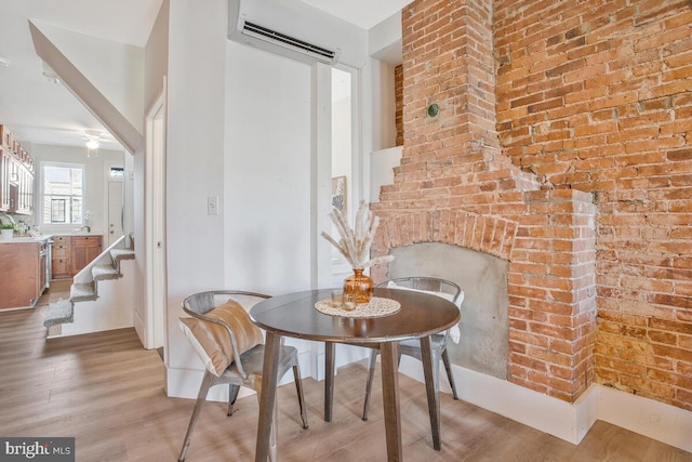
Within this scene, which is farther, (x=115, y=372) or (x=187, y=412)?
(x=115, y=372)

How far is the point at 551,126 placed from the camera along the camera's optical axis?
2268 mm

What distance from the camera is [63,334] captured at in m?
3.56

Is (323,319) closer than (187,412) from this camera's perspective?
Yes

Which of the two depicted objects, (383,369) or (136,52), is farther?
(136,52)

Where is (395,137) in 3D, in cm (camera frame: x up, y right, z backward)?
(88, 46, -335)

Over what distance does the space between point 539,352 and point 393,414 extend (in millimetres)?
1096

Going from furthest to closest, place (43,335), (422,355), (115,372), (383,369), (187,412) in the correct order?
(43,335)
(115,372)
(187,412)
(422,355)
(383,369)

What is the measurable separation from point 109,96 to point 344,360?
299 cm

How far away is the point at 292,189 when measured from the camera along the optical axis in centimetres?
275

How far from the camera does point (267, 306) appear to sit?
1773mm

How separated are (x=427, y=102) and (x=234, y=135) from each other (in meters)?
1.44

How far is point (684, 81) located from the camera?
5.83ft

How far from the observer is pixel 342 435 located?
1.94 metres

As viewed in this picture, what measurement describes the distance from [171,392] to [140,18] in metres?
2.76

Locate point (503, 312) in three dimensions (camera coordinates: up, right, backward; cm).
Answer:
(-50, 96, -218)

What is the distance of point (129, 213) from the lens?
5.24 metres

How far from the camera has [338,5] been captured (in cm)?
278

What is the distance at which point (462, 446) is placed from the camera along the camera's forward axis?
6.05ft

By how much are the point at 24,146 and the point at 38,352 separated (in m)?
5.72

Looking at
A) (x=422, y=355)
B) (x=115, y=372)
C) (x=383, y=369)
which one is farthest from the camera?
(x=115, y=372)

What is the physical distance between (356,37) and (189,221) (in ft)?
6.76

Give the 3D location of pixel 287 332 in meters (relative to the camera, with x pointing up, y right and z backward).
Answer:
(-0.40, -0.23, -1.39)
